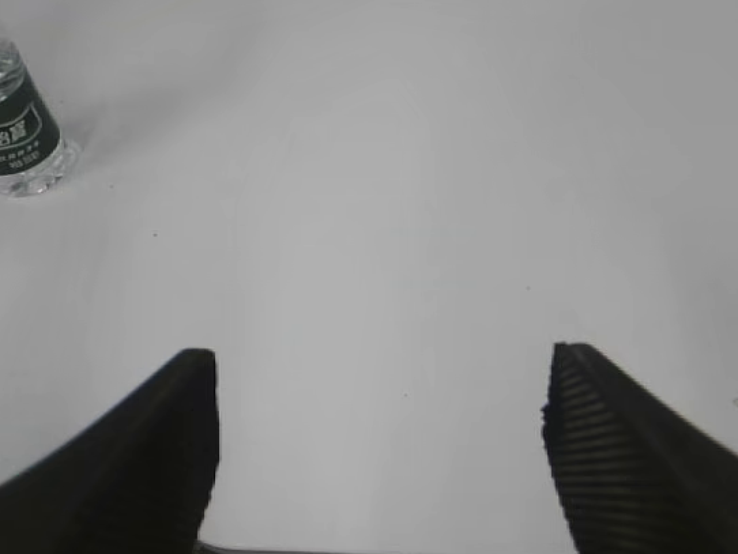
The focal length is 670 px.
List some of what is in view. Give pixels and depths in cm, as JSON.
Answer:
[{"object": "bottle", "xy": [4, 109], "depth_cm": 38.3}]

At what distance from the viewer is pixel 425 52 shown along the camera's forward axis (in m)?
0.551

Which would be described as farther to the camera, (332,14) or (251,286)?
(332,14)

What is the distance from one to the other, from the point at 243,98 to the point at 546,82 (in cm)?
24.2

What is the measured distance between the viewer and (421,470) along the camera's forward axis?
0.353 metres

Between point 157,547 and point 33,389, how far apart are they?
31.8 centimetres

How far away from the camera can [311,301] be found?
0.410 meters

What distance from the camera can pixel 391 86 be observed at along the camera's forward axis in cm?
52.5

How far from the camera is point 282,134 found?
0.492m

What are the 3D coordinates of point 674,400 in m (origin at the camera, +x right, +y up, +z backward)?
(0.173, -0.070, -0.377)

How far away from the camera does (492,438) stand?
0.363 metres

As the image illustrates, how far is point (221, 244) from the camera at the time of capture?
1.423ft

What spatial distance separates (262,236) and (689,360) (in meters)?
0.274

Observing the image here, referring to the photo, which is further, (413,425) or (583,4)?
(583,4)

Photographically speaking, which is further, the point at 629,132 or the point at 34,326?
the point at 629,132

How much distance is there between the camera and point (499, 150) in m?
0.488

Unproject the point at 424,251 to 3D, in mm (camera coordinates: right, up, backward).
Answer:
(36, 17, -434)

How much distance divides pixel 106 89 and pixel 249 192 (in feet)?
0.499
